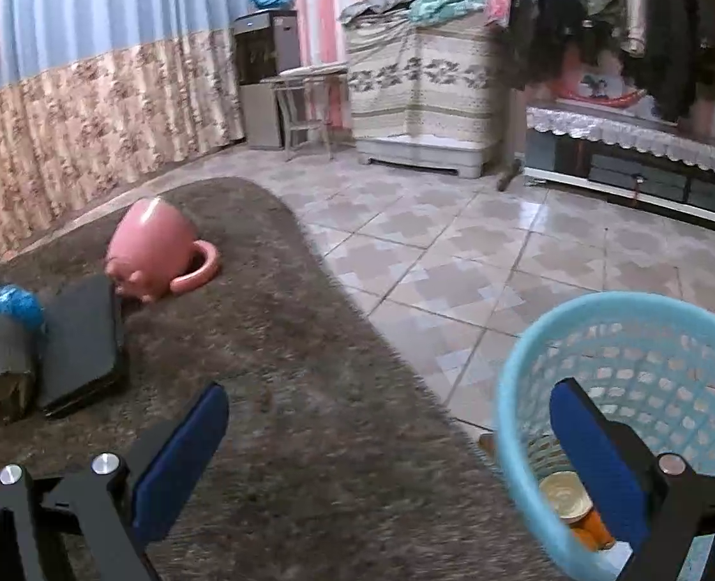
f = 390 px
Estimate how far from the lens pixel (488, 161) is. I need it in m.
approximately 1.95 m
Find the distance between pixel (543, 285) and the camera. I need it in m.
approximately 1.11 m
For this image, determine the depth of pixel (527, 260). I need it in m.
approximately 1.23 m
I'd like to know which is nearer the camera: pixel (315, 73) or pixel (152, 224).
pixel (152, 224)
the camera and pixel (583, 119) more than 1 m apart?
yes
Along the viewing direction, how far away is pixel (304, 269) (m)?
approximately 0.34 m
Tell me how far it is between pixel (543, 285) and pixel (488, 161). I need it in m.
approximately 1.09 m
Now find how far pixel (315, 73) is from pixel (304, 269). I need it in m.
approximately 2.04 m
